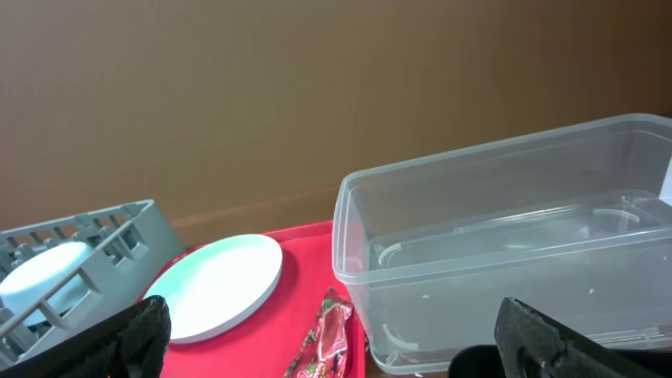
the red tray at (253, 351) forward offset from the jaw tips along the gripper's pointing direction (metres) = 0.16
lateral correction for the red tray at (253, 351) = left
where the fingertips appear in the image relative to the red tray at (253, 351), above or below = above
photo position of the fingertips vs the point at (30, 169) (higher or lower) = lower
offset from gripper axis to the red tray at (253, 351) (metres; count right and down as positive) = -0.08, 0.21
